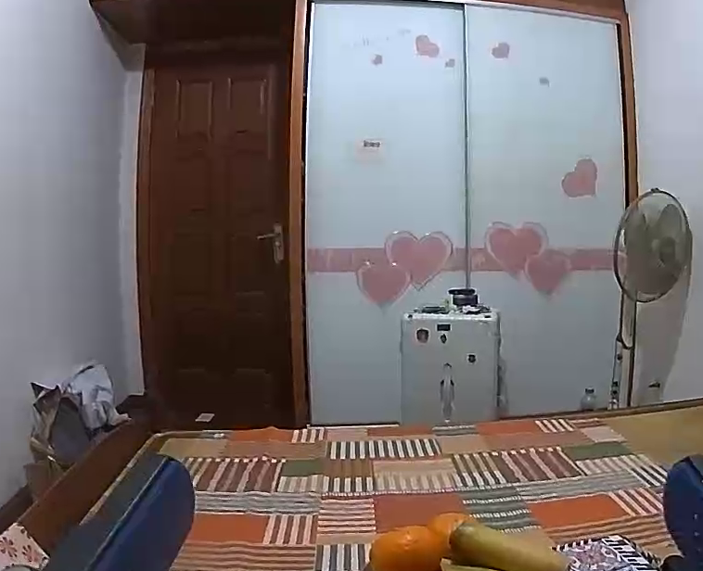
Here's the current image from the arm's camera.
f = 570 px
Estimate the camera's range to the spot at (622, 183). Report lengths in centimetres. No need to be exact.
About 238 cm
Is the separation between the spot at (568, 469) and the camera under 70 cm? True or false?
False
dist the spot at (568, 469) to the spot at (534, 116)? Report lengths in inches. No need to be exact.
About 67 in
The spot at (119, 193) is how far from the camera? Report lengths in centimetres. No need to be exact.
About 292 cm
